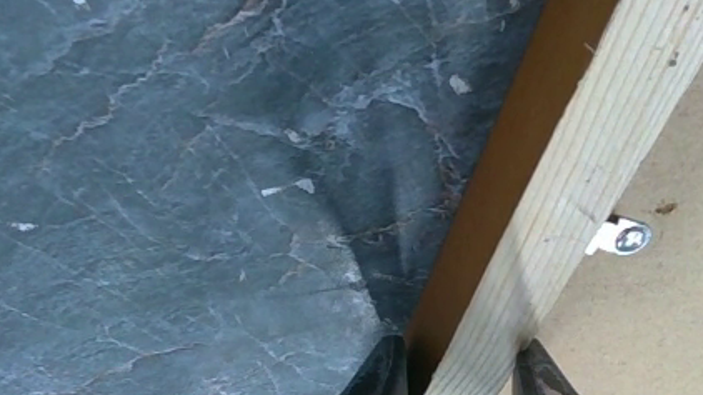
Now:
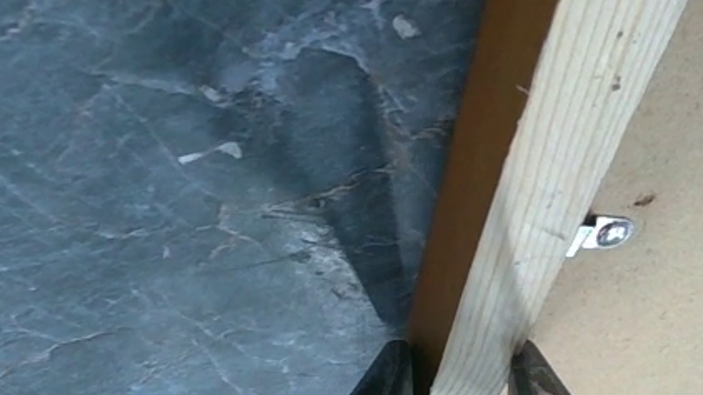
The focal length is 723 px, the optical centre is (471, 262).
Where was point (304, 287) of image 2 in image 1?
[359, 315]
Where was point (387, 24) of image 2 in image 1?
[444, 81]
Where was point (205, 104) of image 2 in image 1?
[288, 145]
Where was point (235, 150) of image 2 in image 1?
[309, 186]
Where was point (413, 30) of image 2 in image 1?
[467, 87]
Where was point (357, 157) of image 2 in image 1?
[413, 196]
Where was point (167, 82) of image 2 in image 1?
[258, 125]
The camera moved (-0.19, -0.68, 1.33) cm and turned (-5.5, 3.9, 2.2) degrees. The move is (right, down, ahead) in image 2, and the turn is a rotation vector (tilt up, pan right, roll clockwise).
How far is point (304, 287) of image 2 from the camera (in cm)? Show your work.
Same point in image 1: (359, 315)
Lens distortion: small
Corrected for the turn = (359, 315) rotated by (5.5, -3.9, -2.2) degrees = (309, 251)
Shift in y = 251 - 287 = -36 px
Pixels from centre = 251 - 262 = -11 px
Depth = (focal length × move down - pixels from centre × move ahead) / shift = (723 × (-0.68) - (-11) × 1.33) / (-36) = (-491.64 - (-14.63)) / (-36) = -477.01 / (-36) = 13.3 cm
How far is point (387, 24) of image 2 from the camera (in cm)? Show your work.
Same point in image 1: (444, 81)
Lens distortion: small
Corrected for the turn = (444, 81) rotated by (5.5, -3.9, -2.2) degrees = (384, 6)
Shift in y = 6 - 24 = -18 px
Pixels from centre = 6 - 262 = -256 px
Depth = (focal length × move down - pixels from centre × move ahead) / shift = (723 × (-0.68) - (-256) × 1.33) / (-18) = (-491.64 - (-340.48)) / (-18) = -151.16 / (-18) = 8.4 cm
